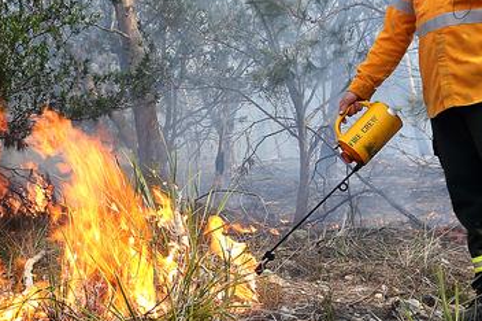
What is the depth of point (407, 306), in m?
3.113
